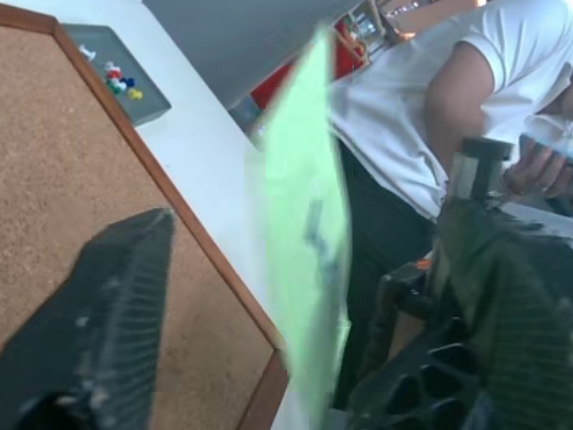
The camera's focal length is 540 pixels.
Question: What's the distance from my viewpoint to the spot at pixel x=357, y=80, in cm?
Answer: 96.4 cm

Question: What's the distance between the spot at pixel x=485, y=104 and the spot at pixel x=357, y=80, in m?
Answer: 0.222 m

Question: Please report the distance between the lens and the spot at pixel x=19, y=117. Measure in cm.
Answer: 26.6 cm

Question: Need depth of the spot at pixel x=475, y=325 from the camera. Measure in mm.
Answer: 88 mm

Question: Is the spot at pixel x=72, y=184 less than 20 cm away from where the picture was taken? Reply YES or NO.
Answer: NO

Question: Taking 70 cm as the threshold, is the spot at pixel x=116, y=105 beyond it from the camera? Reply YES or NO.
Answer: NO

